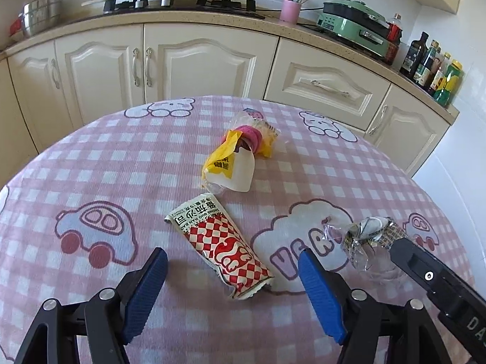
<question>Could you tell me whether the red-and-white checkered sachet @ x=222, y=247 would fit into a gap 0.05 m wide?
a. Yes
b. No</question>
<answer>a.</answer>
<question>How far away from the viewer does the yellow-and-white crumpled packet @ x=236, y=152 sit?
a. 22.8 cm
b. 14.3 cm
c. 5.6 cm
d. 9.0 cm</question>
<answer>b.</answer>
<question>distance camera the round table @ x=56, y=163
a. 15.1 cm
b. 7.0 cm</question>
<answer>a.</answer>
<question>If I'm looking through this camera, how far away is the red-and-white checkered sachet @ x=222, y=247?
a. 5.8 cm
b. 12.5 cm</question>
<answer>b.</answer>
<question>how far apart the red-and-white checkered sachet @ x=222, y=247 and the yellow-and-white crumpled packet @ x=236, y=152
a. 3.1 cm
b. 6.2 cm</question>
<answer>b.</answer>
